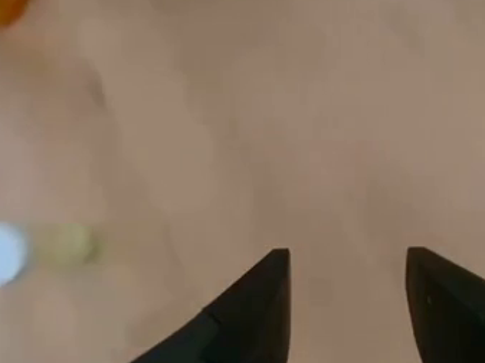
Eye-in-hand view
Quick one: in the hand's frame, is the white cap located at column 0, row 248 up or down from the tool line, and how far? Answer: Down by 3.3 cm
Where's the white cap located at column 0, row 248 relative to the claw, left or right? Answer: Left
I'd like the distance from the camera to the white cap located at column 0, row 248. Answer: Around 19.1 cm
